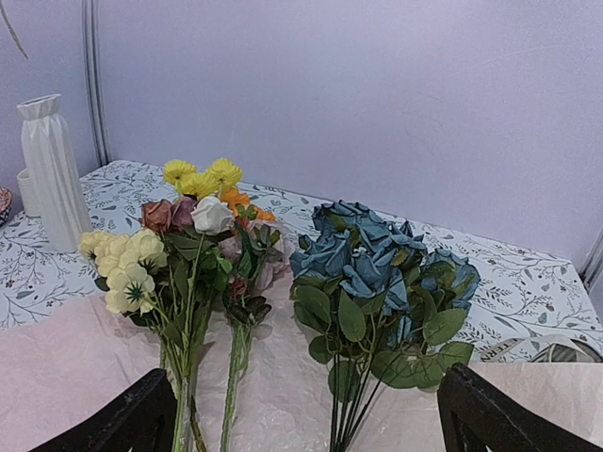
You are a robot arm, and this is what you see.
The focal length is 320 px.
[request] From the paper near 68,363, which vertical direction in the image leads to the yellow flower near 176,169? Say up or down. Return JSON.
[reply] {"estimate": "up"}
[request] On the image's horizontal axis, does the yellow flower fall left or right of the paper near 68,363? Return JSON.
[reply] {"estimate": "right"}
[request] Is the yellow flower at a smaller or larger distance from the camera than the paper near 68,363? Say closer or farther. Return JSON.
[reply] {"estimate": "farther"}
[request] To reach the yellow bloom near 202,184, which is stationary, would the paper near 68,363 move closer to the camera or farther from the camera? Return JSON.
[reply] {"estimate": "farther"}
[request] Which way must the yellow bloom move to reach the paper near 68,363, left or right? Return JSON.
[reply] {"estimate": "left"}
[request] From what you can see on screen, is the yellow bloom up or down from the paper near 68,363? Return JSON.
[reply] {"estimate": "up"}
